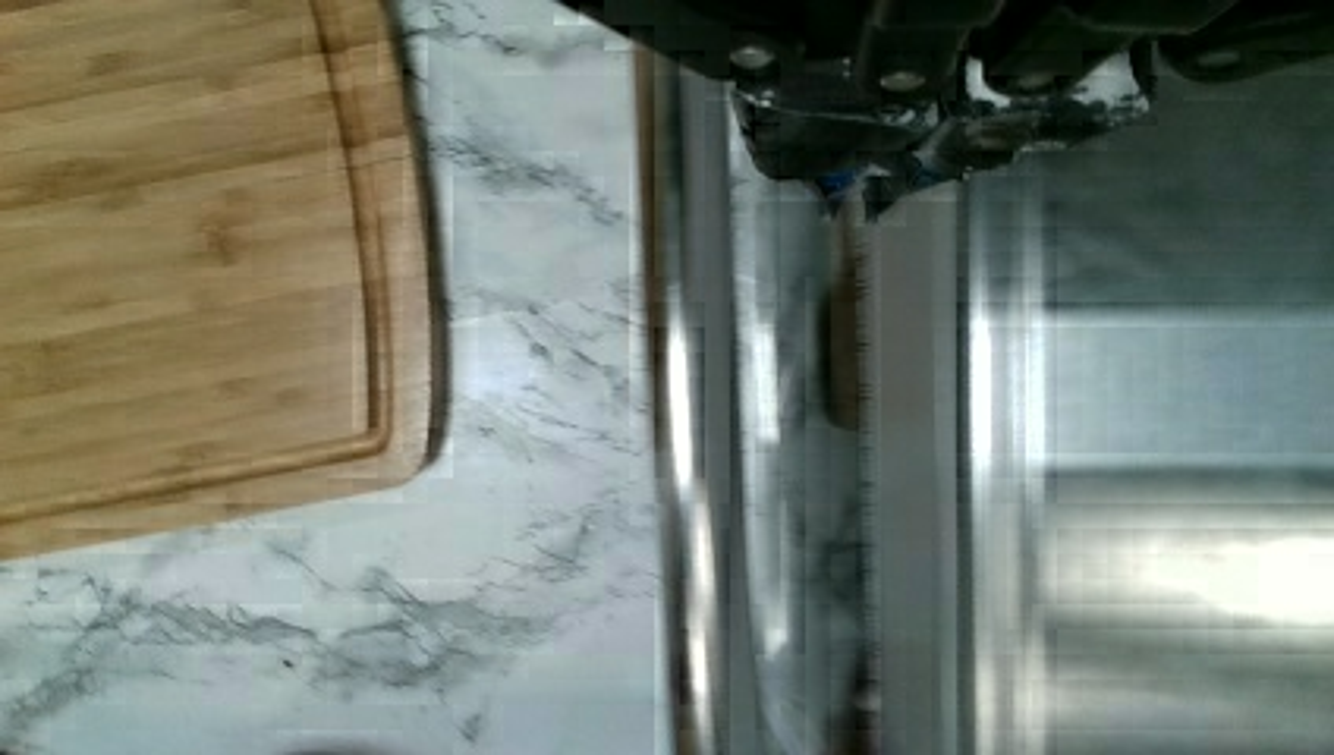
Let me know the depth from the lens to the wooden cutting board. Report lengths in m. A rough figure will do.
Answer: 0.38
